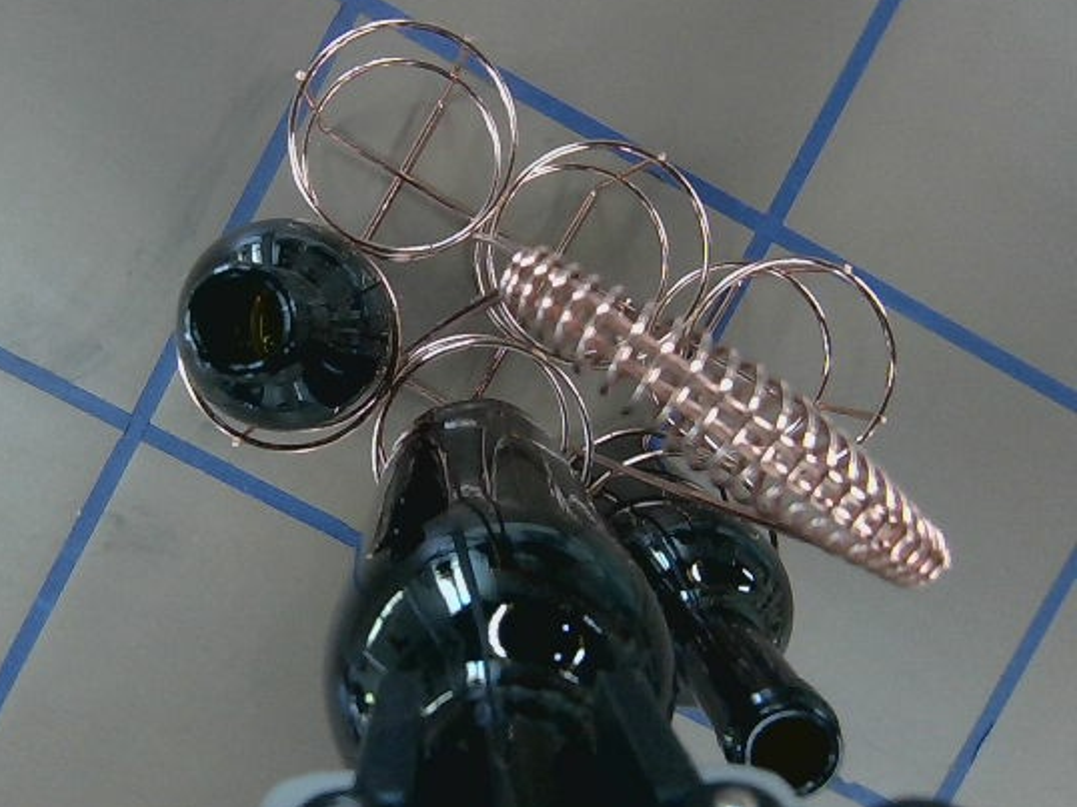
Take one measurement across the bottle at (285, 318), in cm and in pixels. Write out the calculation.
Real size ≈ 7.0 cm
Edges: (276, 218), (296, 430)
Apparent size = √((296 - 276)² + (430 - 218)²) = 213 px
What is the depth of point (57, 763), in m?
0.481
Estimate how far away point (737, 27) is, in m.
0.460
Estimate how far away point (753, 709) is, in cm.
23.4
